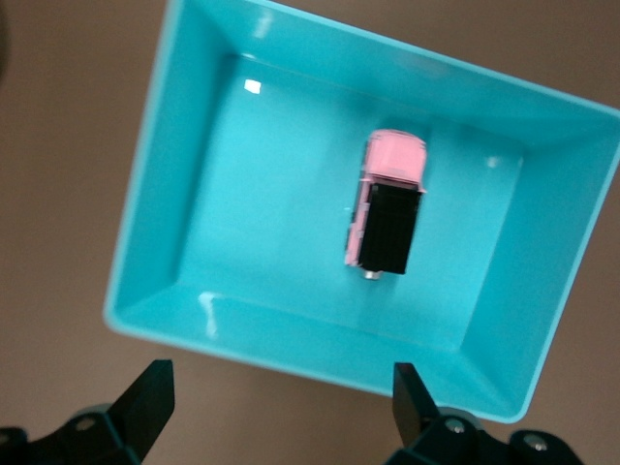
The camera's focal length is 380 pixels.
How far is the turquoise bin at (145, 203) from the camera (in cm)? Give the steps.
True size ≈ 32.4 cm
Edges: (138, 153), (580, 259)
Size in the image = √((580 − 138)² + (259 − 153)²) = 455 px
Depth = focal length × true size ÷ size in the image = 380 × 32.4 ÷ 455 = 27.1 cm
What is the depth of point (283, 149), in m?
0.345
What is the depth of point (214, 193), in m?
0.346
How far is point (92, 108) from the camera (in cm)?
33.3
